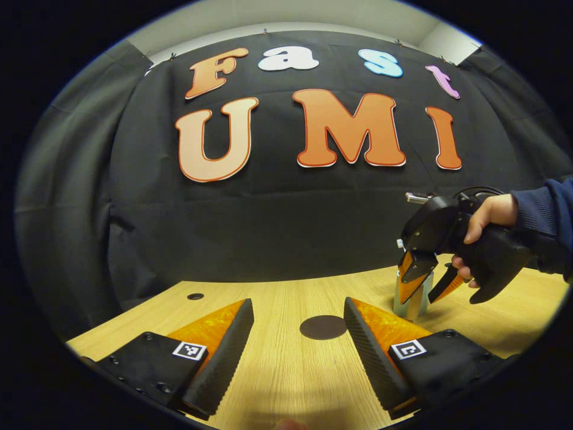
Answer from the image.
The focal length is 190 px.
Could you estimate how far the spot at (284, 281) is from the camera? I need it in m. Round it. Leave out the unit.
0.63

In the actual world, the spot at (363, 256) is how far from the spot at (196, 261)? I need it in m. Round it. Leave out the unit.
0.60

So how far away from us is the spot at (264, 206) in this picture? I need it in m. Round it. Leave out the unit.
0.60

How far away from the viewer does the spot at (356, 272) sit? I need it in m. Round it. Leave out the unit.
0.63

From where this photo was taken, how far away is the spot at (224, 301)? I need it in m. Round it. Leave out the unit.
0.49

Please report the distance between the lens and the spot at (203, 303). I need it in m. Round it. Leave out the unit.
0.48

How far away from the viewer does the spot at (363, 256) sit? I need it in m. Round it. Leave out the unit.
0.62

